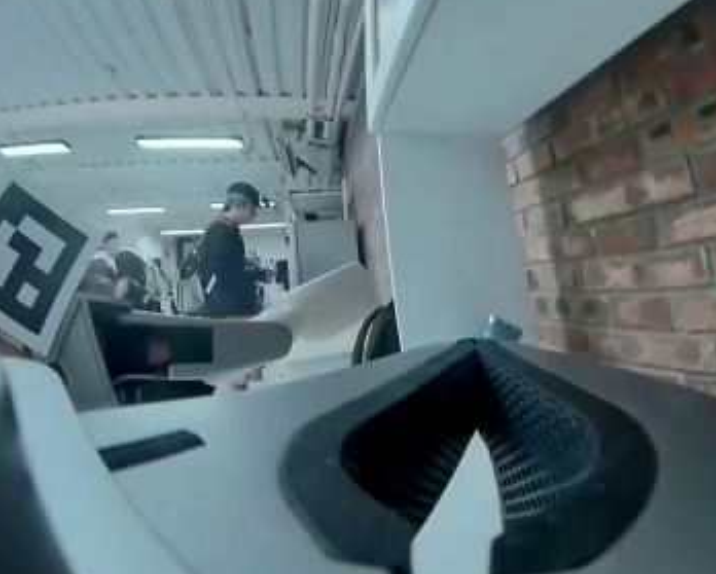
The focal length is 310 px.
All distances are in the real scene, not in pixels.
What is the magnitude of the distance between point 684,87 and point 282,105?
3.71 meters

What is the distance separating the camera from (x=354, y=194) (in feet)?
10.18

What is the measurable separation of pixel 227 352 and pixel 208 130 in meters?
4.25

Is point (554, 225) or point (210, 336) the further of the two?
point (554, 225)

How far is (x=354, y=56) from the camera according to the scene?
1.92m

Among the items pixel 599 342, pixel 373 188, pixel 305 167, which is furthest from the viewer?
pixel 305 167

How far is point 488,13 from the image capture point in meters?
0.20

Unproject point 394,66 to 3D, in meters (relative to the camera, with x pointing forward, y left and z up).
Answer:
(0.313, -0.027, 0.256)

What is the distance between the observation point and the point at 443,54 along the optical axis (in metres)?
0.28

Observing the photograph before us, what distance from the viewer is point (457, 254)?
0.51 metres

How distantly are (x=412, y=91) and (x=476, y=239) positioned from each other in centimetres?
27.2

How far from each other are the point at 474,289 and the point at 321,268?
237.6cm

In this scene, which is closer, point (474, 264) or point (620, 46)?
point (620, 46)

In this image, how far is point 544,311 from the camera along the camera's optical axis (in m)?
0.58

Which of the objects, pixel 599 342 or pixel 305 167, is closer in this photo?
pixel 599 342

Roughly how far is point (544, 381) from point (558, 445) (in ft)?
0.06

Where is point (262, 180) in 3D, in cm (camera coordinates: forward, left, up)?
(441.1, 140.2, 142.1)

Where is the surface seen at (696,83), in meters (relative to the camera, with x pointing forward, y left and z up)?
(0.166, -0.384, 0.220)

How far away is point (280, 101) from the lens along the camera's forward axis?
3.19 meters

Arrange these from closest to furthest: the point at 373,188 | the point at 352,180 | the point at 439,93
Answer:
the point at 439,93 → the point at 373,188 → the point at 352,180

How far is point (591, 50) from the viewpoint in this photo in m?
0.23

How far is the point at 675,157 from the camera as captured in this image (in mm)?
230

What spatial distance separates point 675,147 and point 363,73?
2557 mm
